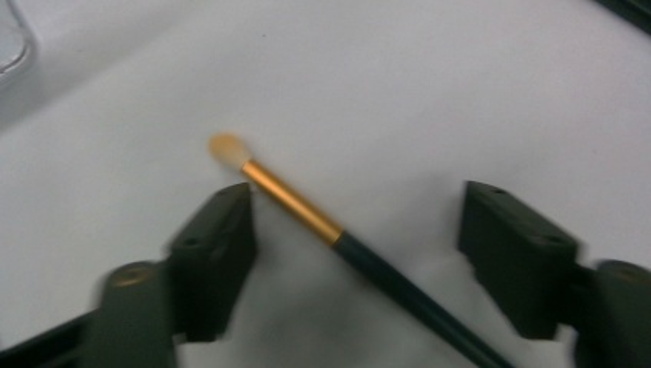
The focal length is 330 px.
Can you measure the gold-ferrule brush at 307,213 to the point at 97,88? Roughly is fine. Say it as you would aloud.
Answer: eight centimetres
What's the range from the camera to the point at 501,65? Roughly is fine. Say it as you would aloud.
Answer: eleven centimetres
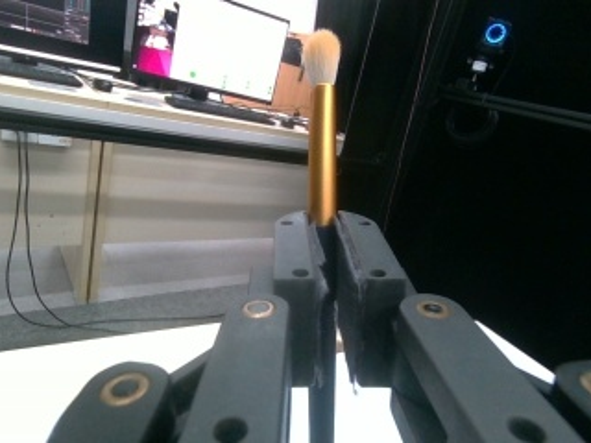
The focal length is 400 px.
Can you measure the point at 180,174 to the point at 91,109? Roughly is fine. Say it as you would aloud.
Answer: forty-one centimetres
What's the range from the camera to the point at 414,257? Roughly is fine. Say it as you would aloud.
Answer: one hundred fifty-five centimetres
